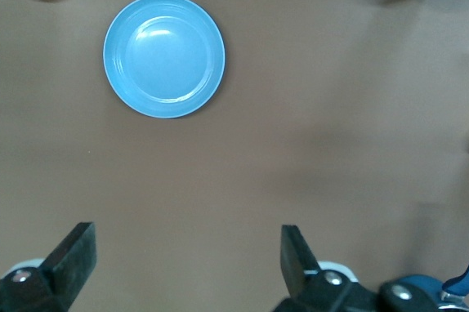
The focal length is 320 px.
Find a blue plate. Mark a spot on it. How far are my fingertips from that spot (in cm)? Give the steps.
Where the fingertips would meet: pixel (191, 232), depth ≈ 16.4 cm
Blue plate: pixel (164, 55), depth ≈ 53.3 cm
Ahead = object depth − fingertip depth = 53.3 − 16.4 = 36.9 cm
Right of the fingertips ≈ -6.9 cm
Down from the fingertips ≈ -16.5 cm
Total distance = √(ahead² + right² + down²) = √(36.9² + (-6.9)² + (-16.5)²) = 41.0 cm
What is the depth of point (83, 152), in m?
0.573
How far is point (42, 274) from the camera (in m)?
0.111
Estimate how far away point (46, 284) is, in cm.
10.7
